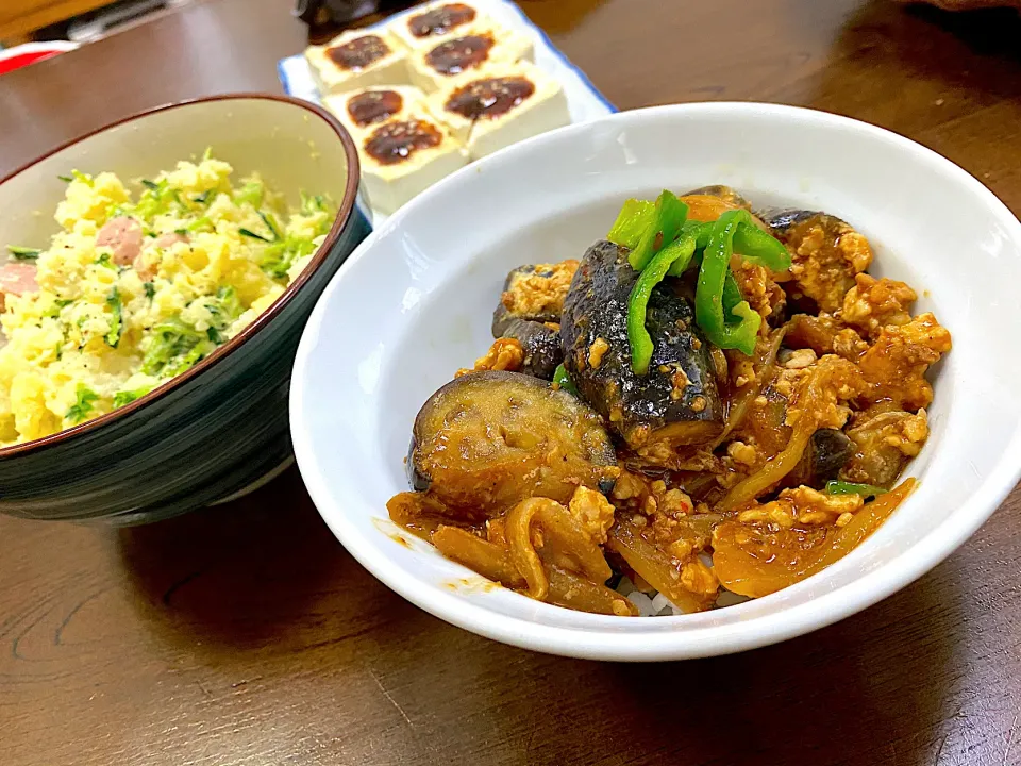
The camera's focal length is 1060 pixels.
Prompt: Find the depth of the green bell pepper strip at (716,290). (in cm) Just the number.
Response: 25.6

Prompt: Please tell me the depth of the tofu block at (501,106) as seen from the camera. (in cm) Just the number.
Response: 43.1

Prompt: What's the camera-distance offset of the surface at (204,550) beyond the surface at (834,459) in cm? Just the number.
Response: 5.1

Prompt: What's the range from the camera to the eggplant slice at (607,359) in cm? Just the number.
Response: 25.7

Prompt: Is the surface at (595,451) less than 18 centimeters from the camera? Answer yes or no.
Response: no

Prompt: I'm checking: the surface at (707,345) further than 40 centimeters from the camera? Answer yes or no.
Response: no

